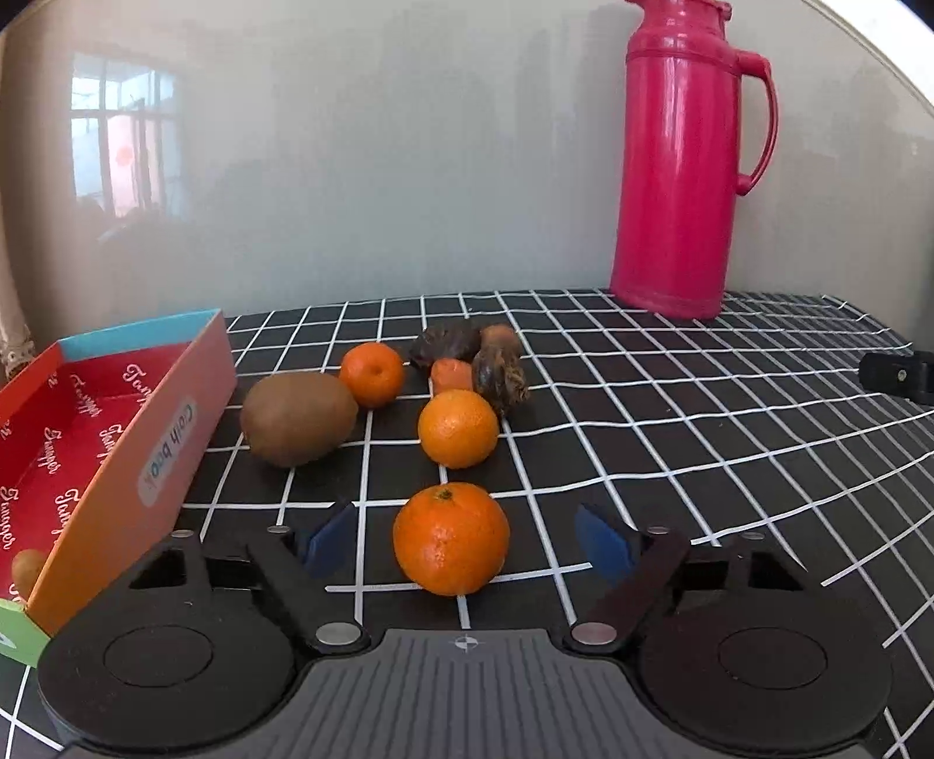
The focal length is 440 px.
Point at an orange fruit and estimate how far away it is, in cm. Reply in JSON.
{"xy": [452, 531], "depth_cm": 13.9}
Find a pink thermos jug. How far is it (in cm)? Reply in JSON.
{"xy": [682, 180], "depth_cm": 34.4}
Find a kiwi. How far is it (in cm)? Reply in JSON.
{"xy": [296, 417], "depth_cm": 19.4}
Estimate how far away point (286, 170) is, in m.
0.379
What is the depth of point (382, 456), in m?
0.222
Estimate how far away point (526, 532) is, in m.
0.179
